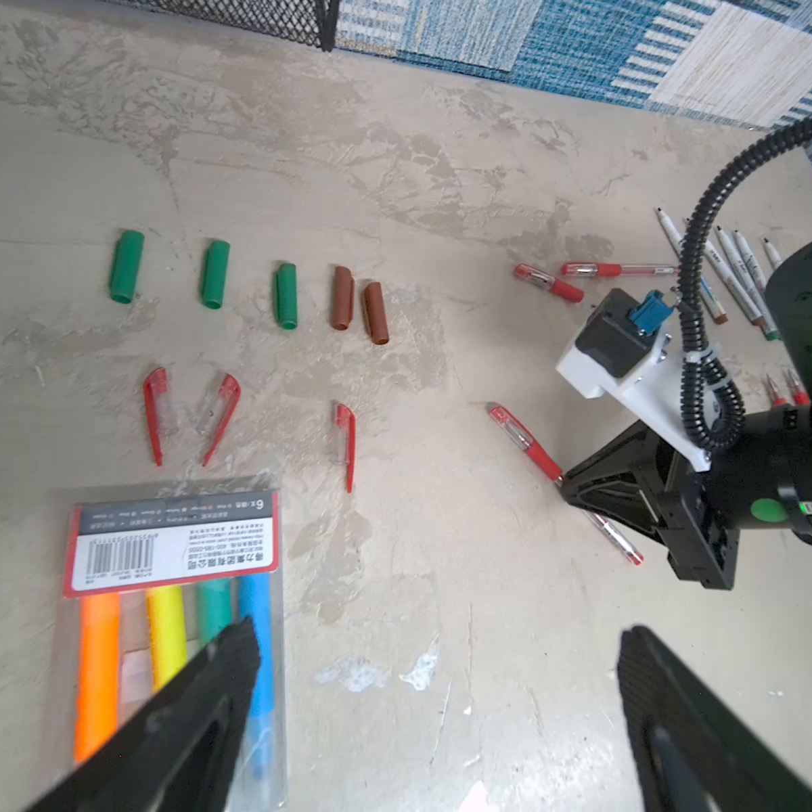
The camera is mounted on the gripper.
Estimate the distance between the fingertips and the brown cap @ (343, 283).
Roughly 0.26 m

